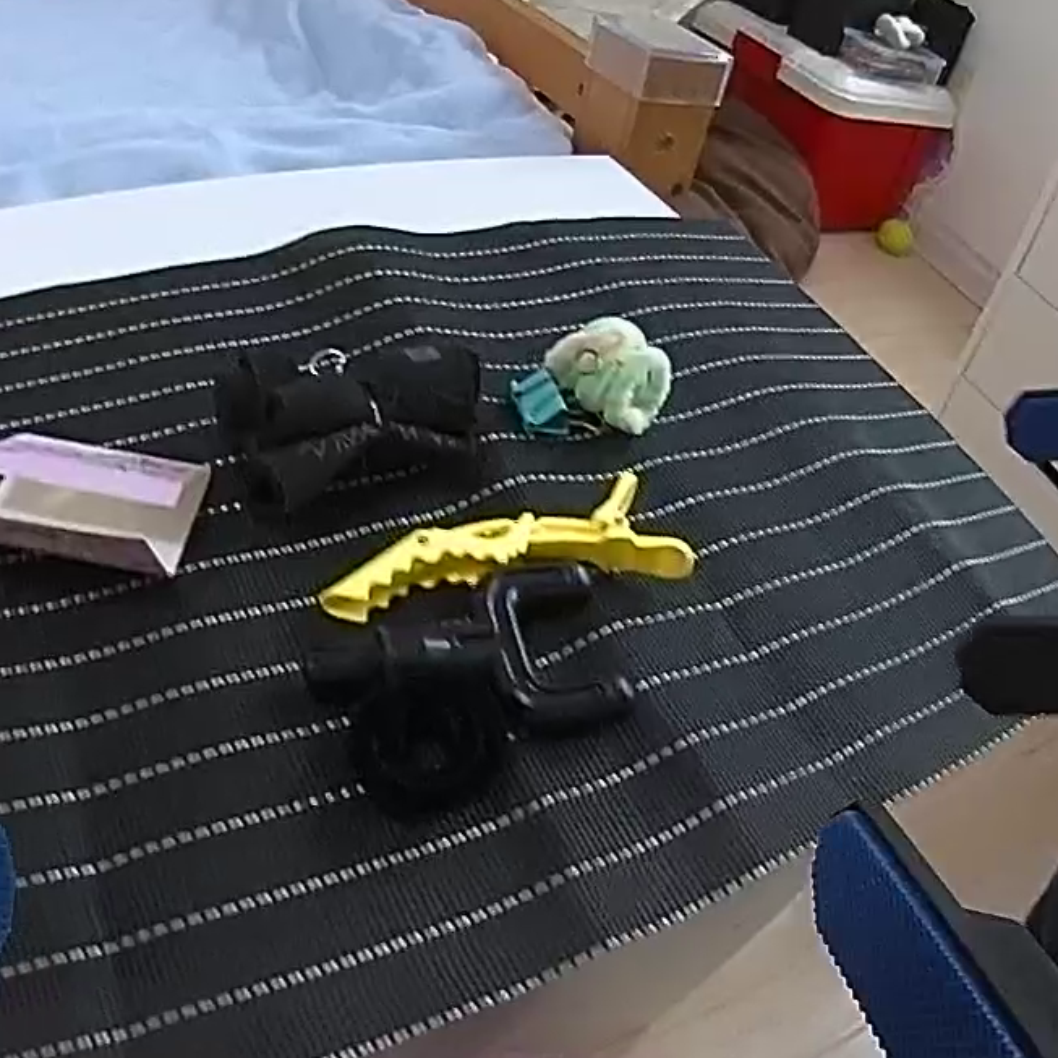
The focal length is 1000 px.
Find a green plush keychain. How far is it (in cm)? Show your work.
Location: (610, 379)
Endpoints: (579, 410), (646, 337)
Size in the image = sqrt((646 - 579)**2 + (410 - 337)**2) = 99 px
Real size ~ 3.5 cm
Depth = focal length * real size / size in the image = 1000 * 3.5 / 99 = 35.4 cm
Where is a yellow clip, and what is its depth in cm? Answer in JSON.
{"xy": [503, 556], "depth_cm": 27.7}
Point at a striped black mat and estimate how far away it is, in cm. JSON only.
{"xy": [143, 844], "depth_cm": 21.9}
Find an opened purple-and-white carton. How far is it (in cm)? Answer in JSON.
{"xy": [80, 506], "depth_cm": 26.7}
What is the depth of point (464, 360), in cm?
29.9
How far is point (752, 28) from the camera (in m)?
1.466
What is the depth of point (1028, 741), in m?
0.899
